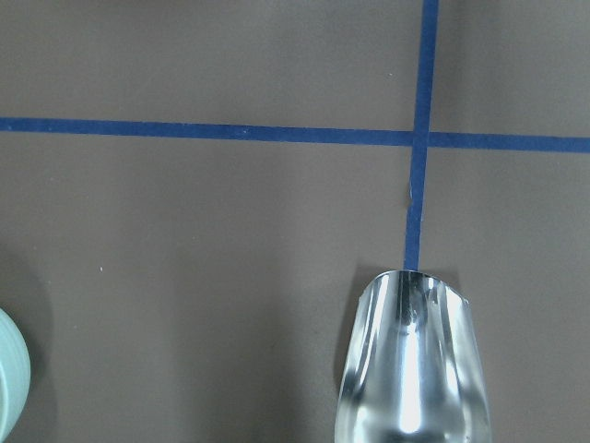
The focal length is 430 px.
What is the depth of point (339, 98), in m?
0.285
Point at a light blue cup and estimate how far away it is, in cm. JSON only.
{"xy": [15, 364], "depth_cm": 28.9}
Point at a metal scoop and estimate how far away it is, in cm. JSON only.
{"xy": [412, 388], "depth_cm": 27.5}
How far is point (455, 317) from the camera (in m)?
0.280
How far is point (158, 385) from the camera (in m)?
0.314
